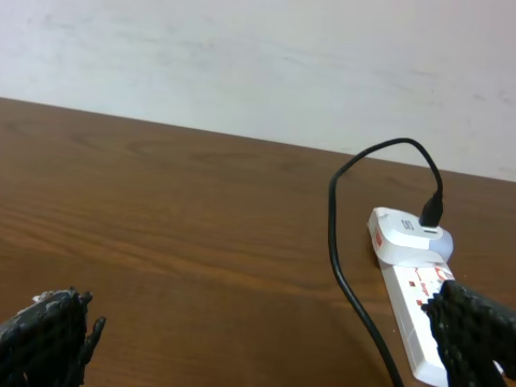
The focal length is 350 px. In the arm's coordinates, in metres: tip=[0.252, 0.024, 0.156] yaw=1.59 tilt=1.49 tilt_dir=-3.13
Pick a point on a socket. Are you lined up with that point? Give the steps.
Socket: at (415, 312)
Spot straight below the gripper: below the image
Error right in the image ≈ 0.154 m
Error up in the image ≈ 0.141 m
Image right, in the arm's axes = (cos(yaw), sin(yaw)) = (cos(1.59), sin(1.59)) = (-0.019, 1.000)
Image up, in the arm's axes = (-sin(yaw), cos(yaw)) = (-1.000, -0.019)
Move = error right * image right + error up * image up = 0.154 * (-0.019, 1.000) + 0.141 * (-1.000, -0.019) = (-0.144, 0.151) m
Goal = tip + move = (0.252, 0.024) + (-0.144, 0.151) = (0.108, 0.175) m
Length of the move = sqrt((-0.144)^2 + 0.151^2) = 0.209 m
Lined up (within 0.02 m)? 0.209 >= 0.02, so no
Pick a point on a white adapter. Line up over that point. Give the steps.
White adapter: at (410, 233)
Spot straight below the gripper: below the image
Error right in the image ≈ 0.162 m
Error up in the image ≈ 0.204 m
Image right, in the arm's axes = (cos(yaw), sin(yaw)) = (cos(1.59), sin(1.59)) = (-0.019, 1.000)
Image up, in the arm's axes = (-sin(yaw), cos(yaw)) = (-1.000, -0.019)
Move = error right * image right + error up * image up = 0.162 * (-0.019, 1.000) + 0.204 * (-1.000, -0.019) = (-0.207, 0.158) m
Goal = tip + move = (0.252, 0.024) + (-0.207, 0.158) = (0.045, 0.182) m
Length of the move = sqrt((-0.207)^2 + 0.158^2) = 0.260 m
Lined up before moving (within 0.02 m)? 0.260 >= 0.02, so no
